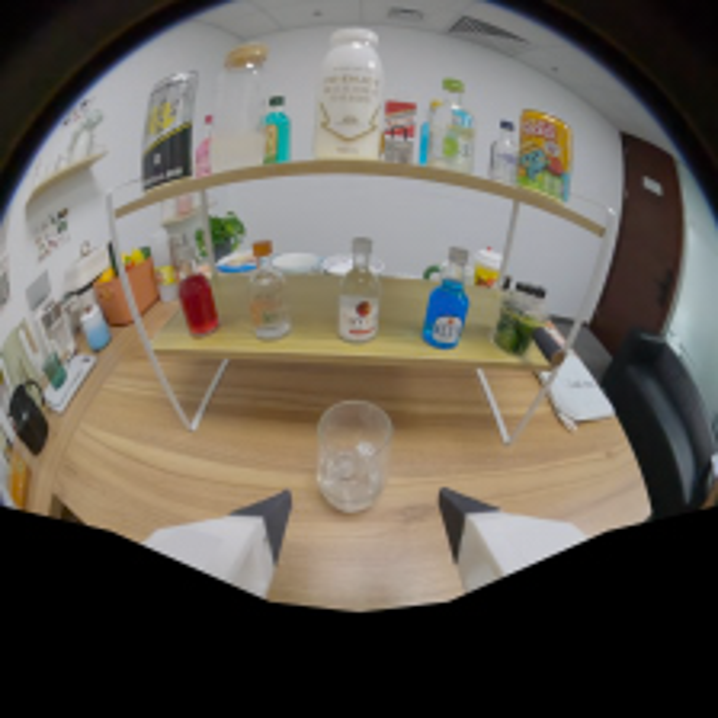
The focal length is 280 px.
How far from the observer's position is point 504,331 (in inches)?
10.50

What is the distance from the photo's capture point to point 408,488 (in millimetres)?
318

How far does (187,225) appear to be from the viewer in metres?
1.261

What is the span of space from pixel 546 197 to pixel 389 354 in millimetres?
213

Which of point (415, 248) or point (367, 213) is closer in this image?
point (367, 213)

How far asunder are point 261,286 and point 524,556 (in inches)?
10.25

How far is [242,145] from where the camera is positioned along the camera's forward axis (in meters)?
0.155

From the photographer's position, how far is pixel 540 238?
1.797 m

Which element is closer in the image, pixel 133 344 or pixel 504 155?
pixel 504 155

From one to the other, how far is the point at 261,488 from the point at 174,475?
13.1 cm

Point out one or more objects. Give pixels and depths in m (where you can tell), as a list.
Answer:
- wooden table [161, 450]: 0.323 m
- large white jug [350, 94]
- orange cap [264, 248]: 0.225 m
- clear glass tumbler [354, 456]
- red-liquid bottle [197, 296]: 0.246 m
- dark chair [665, 421]

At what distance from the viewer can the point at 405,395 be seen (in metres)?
0.443

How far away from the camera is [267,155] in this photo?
23.8 centimetres

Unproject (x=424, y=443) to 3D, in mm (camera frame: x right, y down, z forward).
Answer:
(91, 115, 370)

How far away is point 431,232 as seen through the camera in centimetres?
186.1

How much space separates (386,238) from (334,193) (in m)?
0.500

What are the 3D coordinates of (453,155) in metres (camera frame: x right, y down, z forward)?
(0.072, -0.158, 0.162)

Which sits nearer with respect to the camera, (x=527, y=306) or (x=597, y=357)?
(x=527, y=306)
